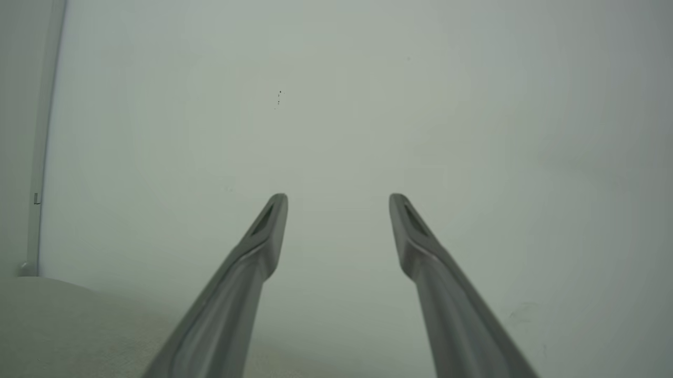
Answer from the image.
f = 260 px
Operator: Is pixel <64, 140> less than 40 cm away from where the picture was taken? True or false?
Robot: false
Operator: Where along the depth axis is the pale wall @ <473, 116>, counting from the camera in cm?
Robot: 58.0 cm
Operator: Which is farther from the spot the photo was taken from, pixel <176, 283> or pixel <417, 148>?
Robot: pixel <176, 283>
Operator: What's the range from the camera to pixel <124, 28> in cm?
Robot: 73.0 cm
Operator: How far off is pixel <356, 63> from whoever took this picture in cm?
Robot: 62.0 cm
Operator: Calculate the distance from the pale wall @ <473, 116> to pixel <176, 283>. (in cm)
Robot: 88.2 cm
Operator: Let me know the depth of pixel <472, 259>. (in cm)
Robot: 58.1 cm
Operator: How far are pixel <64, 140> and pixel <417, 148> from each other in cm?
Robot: 106.1 cm
